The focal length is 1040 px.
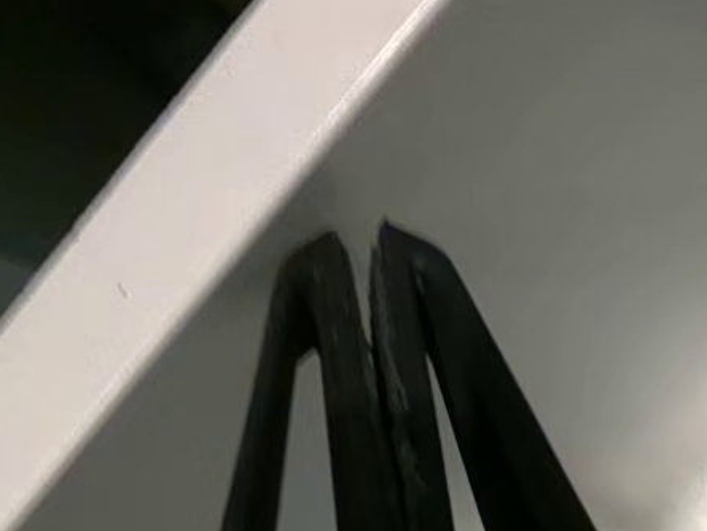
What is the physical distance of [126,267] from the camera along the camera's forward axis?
12.6cm

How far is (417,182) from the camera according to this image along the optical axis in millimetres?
140

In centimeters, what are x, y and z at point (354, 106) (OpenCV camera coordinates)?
(0.0, -1.8, 12.0)

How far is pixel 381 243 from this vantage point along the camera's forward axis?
0.138 m

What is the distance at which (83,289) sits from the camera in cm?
12.7

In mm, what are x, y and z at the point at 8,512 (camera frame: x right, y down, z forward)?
(-43, 31, 126)

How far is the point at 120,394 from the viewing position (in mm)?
125

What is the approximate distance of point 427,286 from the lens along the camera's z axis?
12.8 centimetres

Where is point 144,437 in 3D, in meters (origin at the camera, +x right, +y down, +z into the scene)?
(-0.028, 0.023, 0.134)

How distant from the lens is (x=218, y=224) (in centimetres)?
12.4

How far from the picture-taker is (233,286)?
0.126m

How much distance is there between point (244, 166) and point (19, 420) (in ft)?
0.141

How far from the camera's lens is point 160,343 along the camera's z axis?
12.5cm
